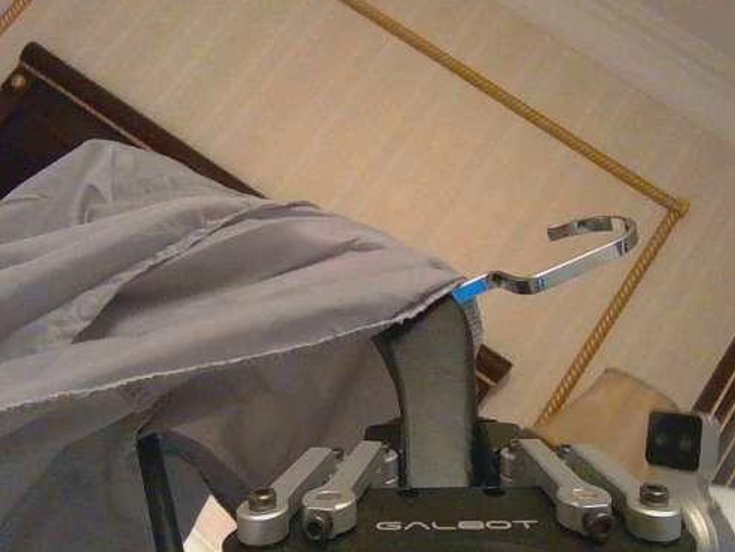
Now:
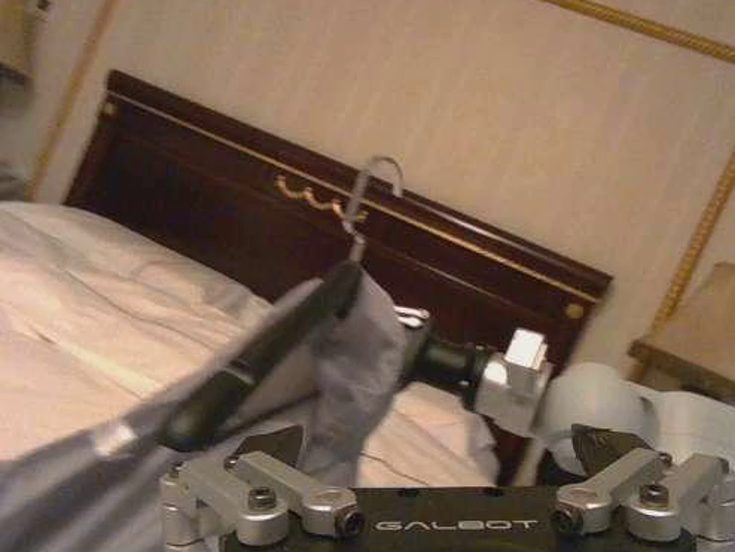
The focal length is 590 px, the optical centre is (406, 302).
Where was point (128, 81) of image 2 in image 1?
[48, 58]
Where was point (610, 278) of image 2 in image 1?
[510, 365]
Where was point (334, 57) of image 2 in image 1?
[279, 93]
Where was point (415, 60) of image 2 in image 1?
[360, 117]
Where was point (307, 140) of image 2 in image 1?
[234, 167]
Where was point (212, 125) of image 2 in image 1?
[134, 128]
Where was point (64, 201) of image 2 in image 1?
out of view
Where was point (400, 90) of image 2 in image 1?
[340, 142]
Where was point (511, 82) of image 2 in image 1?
[447, 161]
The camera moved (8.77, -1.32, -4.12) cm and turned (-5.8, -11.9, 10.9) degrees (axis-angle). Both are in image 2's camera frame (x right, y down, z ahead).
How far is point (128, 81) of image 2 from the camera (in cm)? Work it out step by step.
Same point in image 1: (48, 58)
Lens distortion: small
With the camera's turn undone = (48, 58) rotated by (5.8, 11.9, -10.9) degrees = (147, 73)
Parallax in x = 147 - 128 = 19 px
Pixels from centre = 147 - 406 = -259 px
Depth = (focal length · move right - pixels from centre · move ahead) / parallax = (590 · 8.77 - (-259) · (-4.12)) / 19 = (5174.3 - 1067.08) / 19 = 4107.22 / 19 = 216.2 cm
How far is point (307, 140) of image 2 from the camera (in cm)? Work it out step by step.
Same point in image 1: (234, 167)
Lens distortion: small
With the camera's turn undone = (234, 167) rotated by (5.8, 11.9, -10.9) degrees = (330, 133)
Parallax in x = 330 - 307 = 23 px
Pixels from centre = 330 - 406 = -76 px
Depth = (focal length · move right - pixels from centre · move ahead) / parallax = (590 · 8.77 - (-76) · (-4.12)) / 23 = (5174.3 - 313.12) / 23 = 4861.18 / 23 = 211.4 cm
